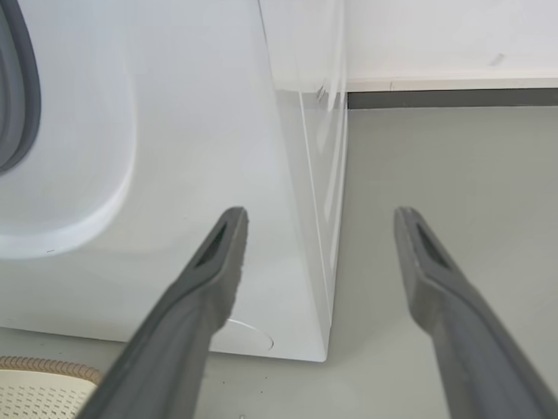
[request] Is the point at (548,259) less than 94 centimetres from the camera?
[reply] yes
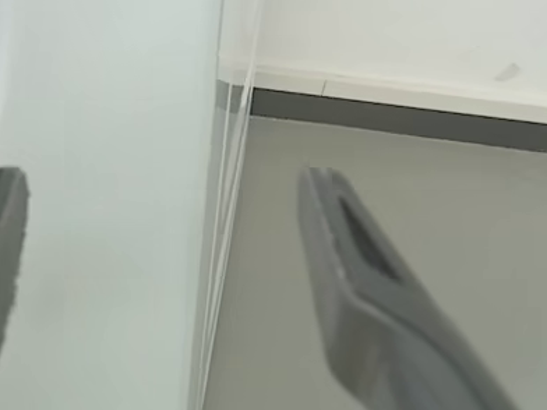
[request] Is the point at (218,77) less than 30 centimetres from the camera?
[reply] yes
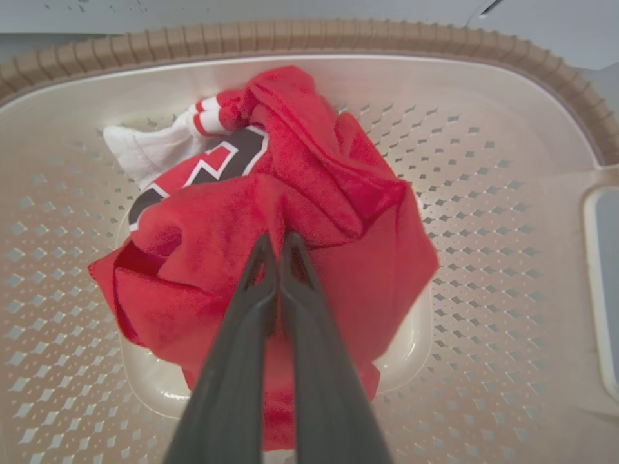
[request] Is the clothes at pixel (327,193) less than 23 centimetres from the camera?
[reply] yes
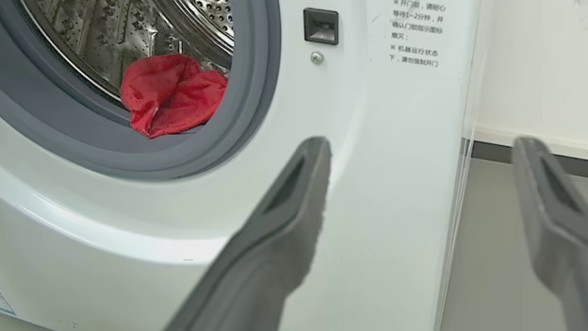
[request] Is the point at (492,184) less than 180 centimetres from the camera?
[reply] yes
